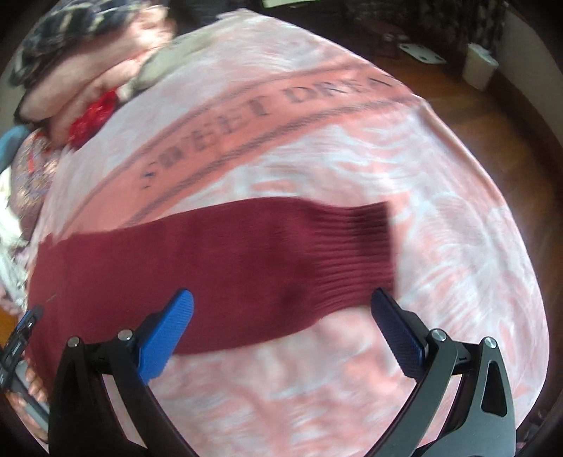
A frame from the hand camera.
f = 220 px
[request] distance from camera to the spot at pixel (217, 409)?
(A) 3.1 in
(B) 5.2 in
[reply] B
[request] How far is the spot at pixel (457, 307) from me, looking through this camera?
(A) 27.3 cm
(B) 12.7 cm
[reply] B
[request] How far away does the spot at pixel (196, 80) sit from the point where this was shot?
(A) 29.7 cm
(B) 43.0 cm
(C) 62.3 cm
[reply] A
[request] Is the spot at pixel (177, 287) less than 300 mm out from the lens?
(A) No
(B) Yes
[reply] B
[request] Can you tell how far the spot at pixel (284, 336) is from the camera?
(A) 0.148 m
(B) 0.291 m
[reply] A
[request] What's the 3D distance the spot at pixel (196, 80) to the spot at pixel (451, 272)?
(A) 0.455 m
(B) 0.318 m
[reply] A
